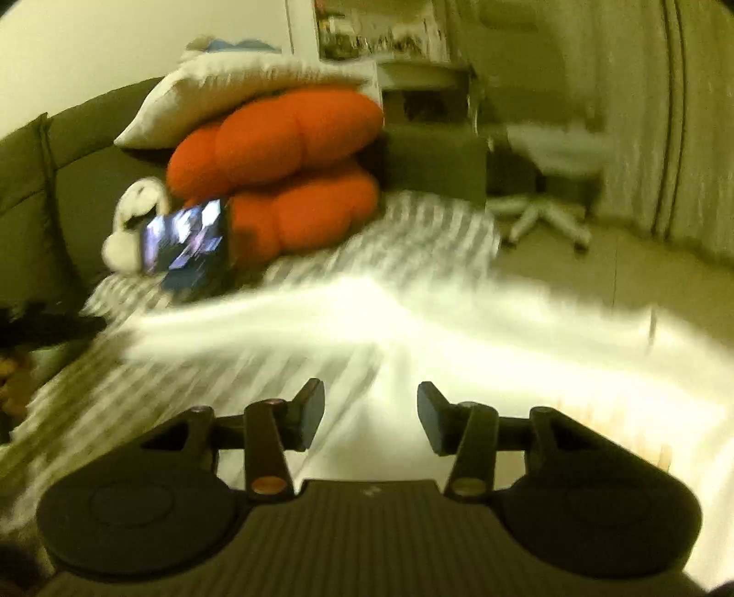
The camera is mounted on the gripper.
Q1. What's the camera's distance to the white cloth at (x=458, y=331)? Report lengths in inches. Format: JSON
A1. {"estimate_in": 11.6}

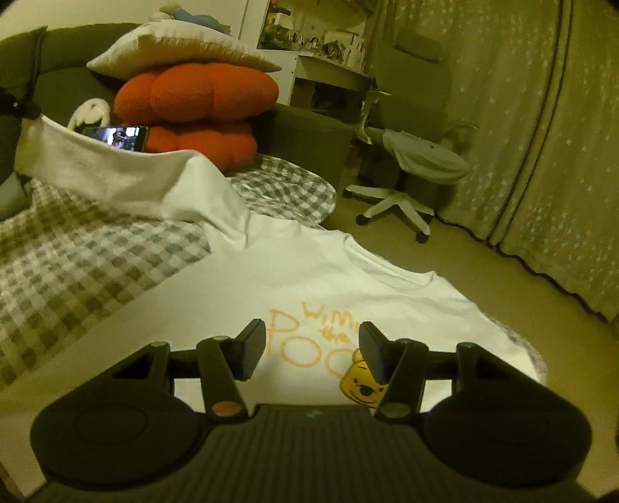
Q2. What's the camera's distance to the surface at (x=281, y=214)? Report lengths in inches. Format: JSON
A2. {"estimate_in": 18.1}

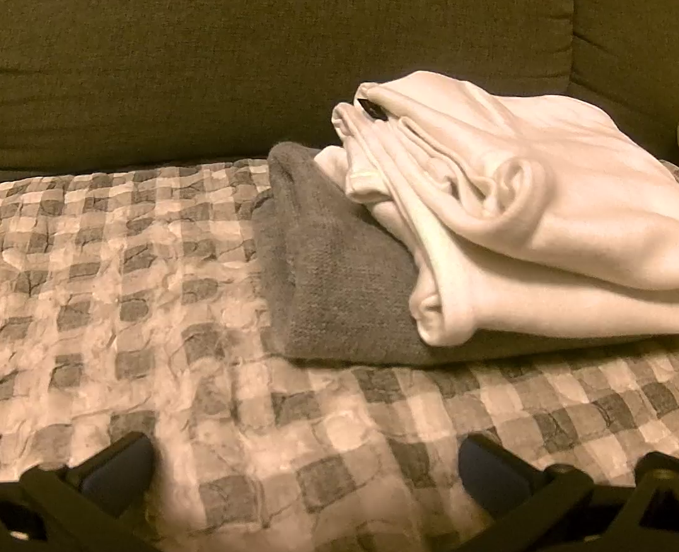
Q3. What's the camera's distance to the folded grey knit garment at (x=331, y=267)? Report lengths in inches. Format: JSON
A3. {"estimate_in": 6.3}

